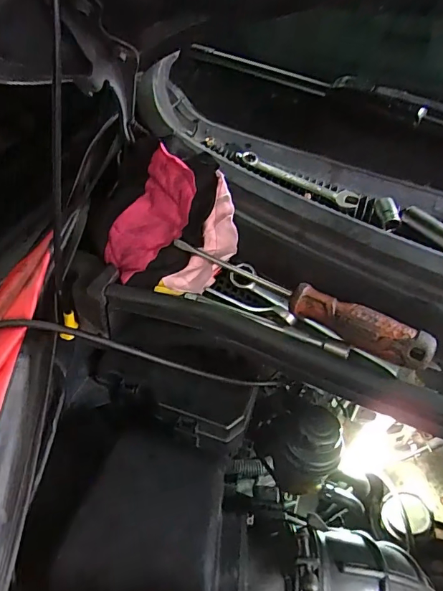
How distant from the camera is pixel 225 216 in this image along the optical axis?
1.261 ft

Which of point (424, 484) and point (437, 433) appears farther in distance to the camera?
point (424, 484)

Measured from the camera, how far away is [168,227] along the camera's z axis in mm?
424

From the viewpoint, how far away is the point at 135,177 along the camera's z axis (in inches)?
18.55

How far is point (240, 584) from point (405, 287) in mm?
306

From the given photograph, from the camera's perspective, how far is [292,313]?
0.352 m

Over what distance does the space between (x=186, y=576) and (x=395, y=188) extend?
0.394m

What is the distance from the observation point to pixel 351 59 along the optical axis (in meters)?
0.532

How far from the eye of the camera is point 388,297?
0.331 m

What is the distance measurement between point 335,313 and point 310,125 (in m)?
0.260

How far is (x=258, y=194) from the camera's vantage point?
38.7cm

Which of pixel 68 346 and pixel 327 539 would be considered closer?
pixel 327 539

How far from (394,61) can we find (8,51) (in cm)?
42.2

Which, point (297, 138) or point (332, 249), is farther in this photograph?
point (297, 138)

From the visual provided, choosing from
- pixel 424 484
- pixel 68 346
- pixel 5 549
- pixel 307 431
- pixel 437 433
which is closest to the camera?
pixel 437 433

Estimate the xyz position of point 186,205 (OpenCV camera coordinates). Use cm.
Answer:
(-3.4, -8.5, 41.3)

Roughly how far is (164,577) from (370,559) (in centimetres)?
19.6

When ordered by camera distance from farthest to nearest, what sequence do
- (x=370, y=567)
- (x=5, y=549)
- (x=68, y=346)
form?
(x=68, y=346)
(x=370, y=567)
(x=5, y=549)

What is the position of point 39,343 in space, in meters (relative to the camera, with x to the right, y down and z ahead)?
(-0.180, 0.047, 0.431)

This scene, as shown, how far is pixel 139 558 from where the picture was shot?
0.381 metres

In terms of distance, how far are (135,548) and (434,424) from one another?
0.273m

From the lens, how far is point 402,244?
337mm

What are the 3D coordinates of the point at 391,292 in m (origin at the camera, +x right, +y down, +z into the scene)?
(0.128, -0.002, 0.330)
